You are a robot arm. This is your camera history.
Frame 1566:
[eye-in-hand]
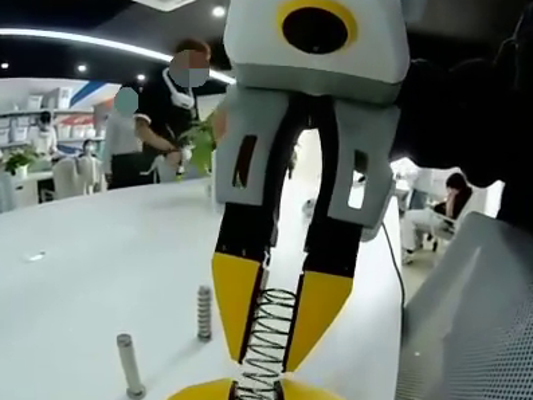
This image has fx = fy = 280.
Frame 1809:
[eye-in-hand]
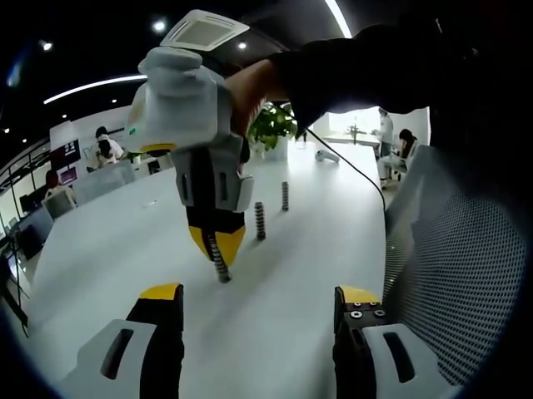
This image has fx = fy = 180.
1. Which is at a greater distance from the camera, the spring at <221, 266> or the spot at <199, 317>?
spring at <221, 266>
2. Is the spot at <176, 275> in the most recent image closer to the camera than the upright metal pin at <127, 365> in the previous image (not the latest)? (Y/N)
N
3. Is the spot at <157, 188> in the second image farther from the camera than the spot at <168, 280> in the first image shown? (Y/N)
Y
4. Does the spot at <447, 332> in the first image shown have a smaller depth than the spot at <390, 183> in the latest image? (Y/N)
Y
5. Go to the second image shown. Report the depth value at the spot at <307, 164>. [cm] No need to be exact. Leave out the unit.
79
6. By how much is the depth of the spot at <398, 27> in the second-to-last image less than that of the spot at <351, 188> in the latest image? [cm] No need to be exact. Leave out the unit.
38
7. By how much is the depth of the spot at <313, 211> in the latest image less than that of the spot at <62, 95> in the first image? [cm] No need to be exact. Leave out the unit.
323
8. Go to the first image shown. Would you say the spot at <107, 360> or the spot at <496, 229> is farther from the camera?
spot at <496, 229>
